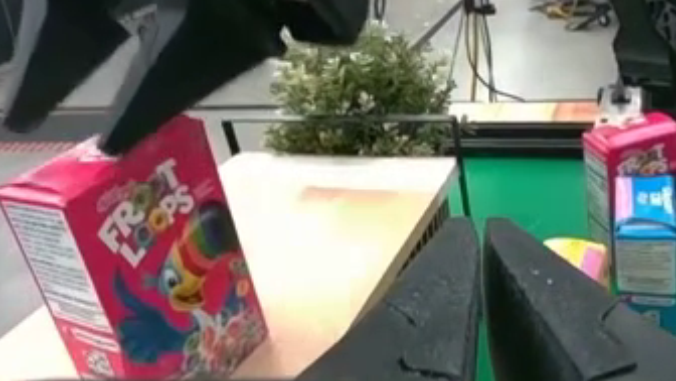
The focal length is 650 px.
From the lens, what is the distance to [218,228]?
0.311 metres

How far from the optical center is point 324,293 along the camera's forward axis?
0.364 m

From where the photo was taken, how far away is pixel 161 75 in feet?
0.821

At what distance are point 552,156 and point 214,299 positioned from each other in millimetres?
540

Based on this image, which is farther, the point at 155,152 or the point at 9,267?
the point at 9,267

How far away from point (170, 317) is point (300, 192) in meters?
0.191

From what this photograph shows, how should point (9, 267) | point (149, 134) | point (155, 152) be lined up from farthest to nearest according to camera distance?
point (9, 267) > point (155, 152) > point (149, 134)

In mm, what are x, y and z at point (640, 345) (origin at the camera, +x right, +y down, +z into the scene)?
(30, 15, 63)

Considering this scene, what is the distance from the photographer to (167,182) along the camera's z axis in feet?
0.945

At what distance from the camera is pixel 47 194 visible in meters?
0.260

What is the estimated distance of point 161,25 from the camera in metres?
0.246

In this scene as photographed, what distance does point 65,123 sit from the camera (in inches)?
154.32

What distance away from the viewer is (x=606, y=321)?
68 mm

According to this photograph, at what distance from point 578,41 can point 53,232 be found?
3.716m

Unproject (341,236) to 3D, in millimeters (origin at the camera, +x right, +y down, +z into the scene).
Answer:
(3, 28, 412)

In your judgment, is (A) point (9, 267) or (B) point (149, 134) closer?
(B) point (149, 134)

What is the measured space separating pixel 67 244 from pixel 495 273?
0.215 metres
